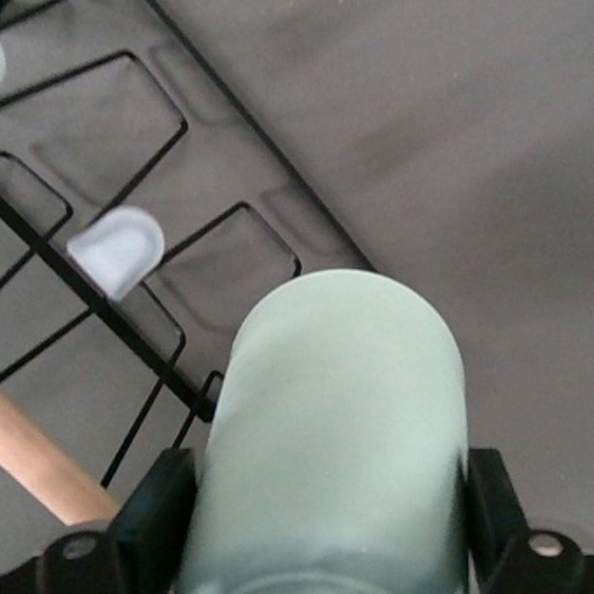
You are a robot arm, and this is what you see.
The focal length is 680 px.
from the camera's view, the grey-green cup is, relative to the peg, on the right.
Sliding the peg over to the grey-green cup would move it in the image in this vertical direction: down.
